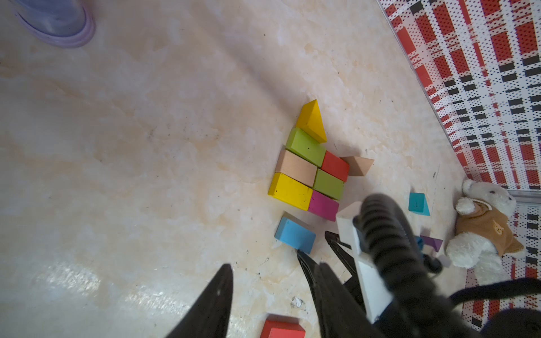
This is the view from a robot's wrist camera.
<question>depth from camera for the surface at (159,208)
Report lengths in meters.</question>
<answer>0.185 m</answer>
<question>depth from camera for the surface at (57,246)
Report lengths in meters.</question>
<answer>0.149 m</answer>
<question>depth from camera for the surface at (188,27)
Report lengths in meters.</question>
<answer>0.204 m</answer>
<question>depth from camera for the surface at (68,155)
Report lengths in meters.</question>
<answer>0.154 m</answer>
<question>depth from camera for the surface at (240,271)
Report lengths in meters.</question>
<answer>0.226 m</answer>
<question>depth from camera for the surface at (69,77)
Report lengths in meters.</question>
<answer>0.155 m</answer>
